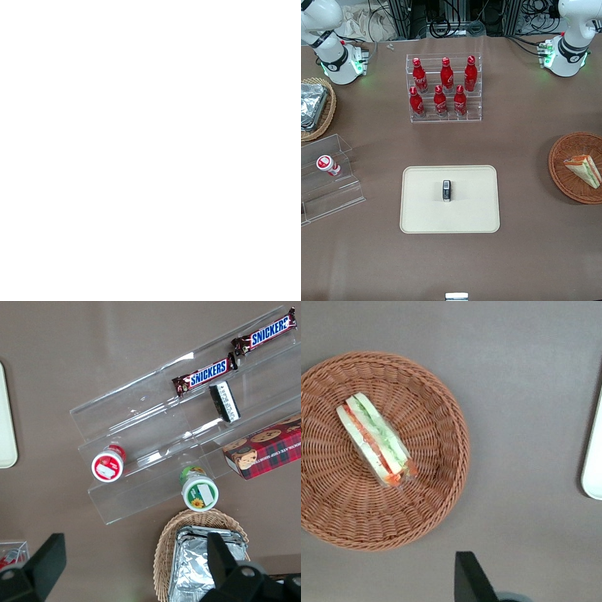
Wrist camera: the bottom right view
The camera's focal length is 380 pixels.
(1) Is the sandwich at <374, 438> nearer to the camera than the point at <522, 407>, or the other way round?
Solution: The sandwich at <374, 438>
(2) Distance from the point at <359, 399> to the basket at <302, 505>?
Solution: ~18.1 cm
(3) How far is the point at <359, 399> from where the picture was taken?
Solution: ~52.6 cm
